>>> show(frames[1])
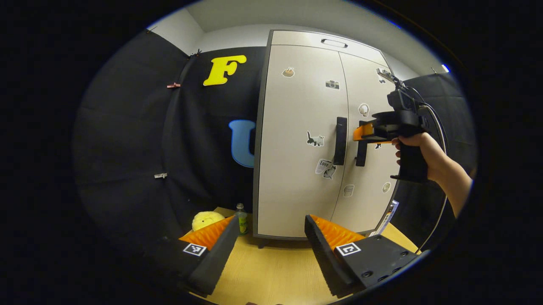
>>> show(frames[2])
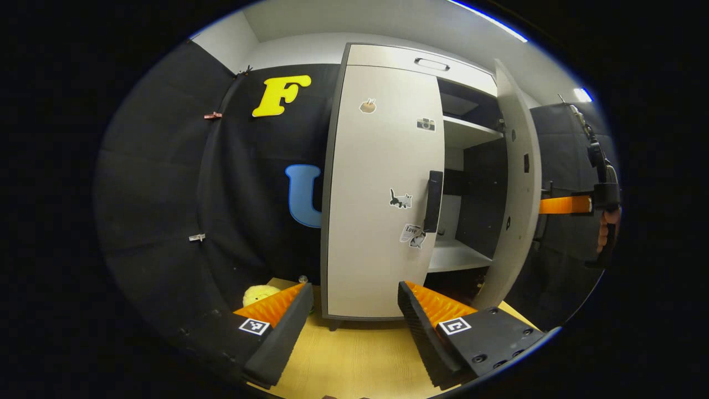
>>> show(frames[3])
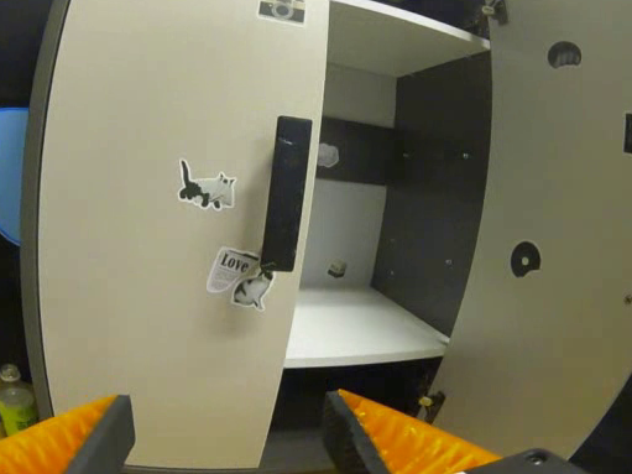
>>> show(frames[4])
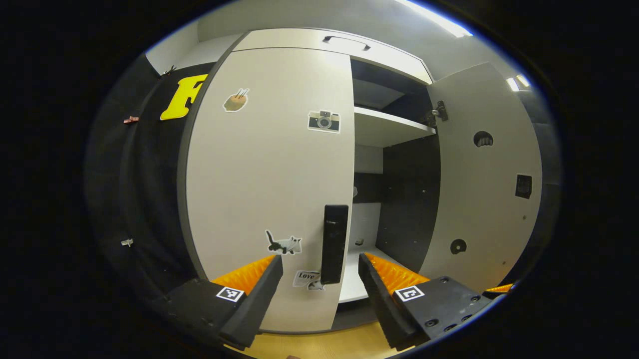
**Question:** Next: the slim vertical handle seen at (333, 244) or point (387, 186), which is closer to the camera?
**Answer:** The slim vertical handle seen at (333, 244).

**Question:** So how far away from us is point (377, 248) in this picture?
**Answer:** 56.7 cm.

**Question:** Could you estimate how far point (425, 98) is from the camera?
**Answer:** 30.6 cm.

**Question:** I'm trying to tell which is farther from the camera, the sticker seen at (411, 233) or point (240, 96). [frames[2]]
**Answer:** Point (240, 96).

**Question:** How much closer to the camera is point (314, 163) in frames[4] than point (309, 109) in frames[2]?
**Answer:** 49.9 cm.

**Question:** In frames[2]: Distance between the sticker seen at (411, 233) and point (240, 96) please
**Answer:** 112.0 cm.

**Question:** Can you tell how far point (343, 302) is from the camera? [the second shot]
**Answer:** 43.1 cm.

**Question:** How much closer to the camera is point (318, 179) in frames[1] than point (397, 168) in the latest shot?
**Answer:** 9.0 cm.

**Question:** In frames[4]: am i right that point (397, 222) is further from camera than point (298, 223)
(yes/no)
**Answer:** Yes.

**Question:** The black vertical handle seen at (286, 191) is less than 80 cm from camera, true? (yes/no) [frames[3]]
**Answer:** Yes.

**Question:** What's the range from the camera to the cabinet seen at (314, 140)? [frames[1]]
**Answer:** 37.4 cm.

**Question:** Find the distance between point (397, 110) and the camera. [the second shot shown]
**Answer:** 36.0 cm.

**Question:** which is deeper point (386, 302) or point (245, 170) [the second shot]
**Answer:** Point (245, 170).

